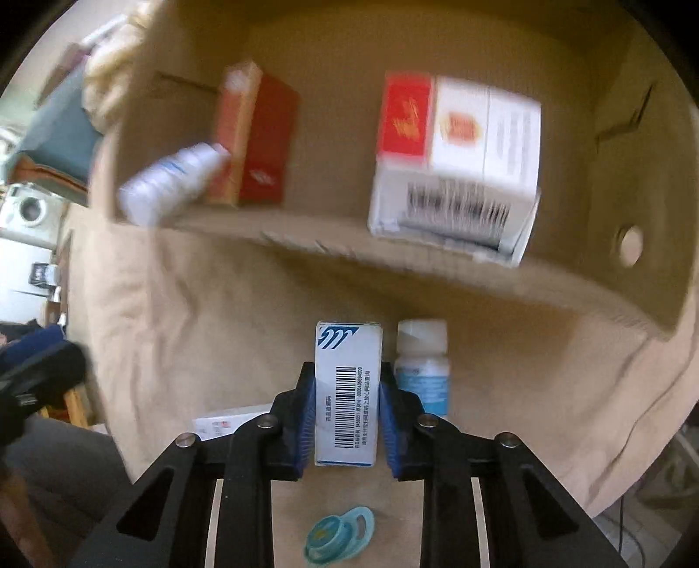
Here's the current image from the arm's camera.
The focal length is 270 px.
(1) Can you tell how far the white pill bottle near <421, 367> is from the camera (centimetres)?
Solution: 12.4 centimetres
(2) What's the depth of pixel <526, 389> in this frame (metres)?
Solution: 0.114 metres
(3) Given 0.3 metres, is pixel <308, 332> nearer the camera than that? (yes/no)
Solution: yes
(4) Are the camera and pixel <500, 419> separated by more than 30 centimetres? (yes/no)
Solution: no
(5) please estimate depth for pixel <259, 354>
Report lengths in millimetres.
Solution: 145 millimetres
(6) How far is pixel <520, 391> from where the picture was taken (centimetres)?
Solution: 11.4 centimetres
